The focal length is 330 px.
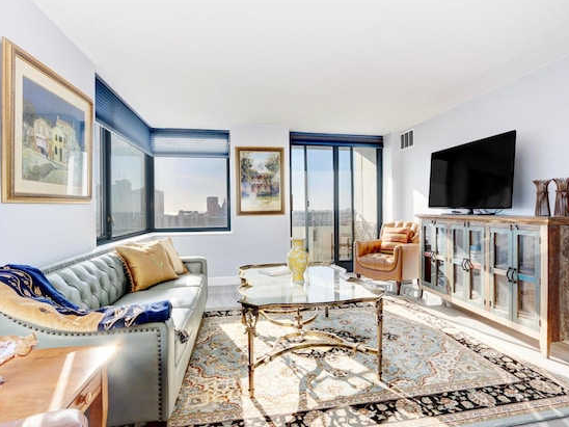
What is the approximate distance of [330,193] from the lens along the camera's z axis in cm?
594

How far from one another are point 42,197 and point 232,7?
5.80 ft

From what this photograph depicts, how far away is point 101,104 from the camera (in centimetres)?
349

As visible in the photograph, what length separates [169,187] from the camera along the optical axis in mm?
5537

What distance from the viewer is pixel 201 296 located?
123 inches

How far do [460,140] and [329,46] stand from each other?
245 cm

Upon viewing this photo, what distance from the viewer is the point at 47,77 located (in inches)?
91.1

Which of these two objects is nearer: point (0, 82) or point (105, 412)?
point (105, 412)

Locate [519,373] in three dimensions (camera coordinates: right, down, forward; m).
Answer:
(1.65, 1.12, 2.24)

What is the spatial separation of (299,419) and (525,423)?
122 cm

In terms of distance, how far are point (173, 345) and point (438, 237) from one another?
324 centimetres

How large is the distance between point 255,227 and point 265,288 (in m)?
2.80

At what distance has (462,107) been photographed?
13.6ft

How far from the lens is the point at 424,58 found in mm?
2883

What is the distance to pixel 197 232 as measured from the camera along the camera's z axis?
18.0ft

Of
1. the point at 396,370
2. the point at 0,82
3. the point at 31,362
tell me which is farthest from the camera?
the point at 396,370

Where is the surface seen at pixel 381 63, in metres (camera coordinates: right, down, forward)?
(0.89, -1.36, 3.00)

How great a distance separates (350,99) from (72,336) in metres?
3.60

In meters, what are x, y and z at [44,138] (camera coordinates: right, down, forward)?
(-1.58, -0.49, 2.26)

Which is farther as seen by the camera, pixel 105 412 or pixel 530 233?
pixel 530 233

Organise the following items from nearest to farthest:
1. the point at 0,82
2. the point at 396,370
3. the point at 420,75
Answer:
the point at 0,82 → the point at 396,370 → the point at 420,75

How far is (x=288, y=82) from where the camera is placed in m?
3.49

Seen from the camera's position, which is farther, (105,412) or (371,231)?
(371,231)
